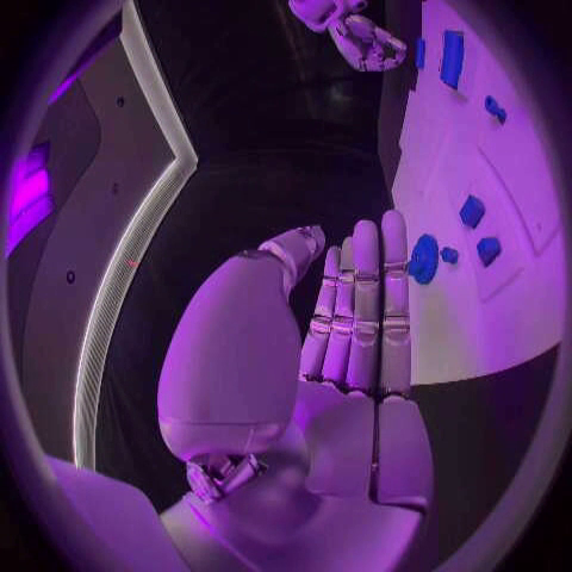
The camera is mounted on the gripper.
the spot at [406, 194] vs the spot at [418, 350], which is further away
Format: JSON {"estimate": "spot at [406, 194]"}
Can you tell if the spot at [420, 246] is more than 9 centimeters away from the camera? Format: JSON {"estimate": true}
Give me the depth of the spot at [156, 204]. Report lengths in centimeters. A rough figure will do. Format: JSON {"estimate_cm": 122}
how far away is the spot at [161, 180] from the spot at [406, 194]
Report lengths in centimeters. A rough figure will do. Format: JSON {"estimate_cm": 196}
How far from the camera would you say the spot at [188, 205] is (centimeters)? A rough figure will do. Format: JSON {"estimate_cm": 119}
